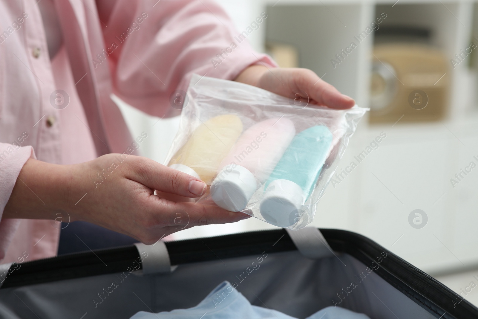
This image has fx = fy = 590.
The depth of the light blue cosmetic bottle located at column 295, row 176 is 62.4 cm.
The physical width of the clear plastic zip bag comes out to 18.2 cm.
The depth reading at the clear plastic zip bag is 65.6 cm.
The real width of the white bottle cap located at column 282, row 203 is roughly 4.1 cm.
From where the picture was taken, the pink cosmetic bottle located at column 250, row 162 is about 63.8 cm away.
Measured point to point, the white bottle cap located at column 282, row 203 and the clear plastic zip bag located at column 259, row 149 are 8.9 cm apart.
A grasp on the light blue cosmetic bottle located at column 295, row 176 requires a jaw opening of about 4.6 cm.
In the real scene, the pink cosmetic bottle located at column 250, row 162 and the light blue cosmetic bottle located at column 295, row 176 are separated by 5.2 cm, point to point.
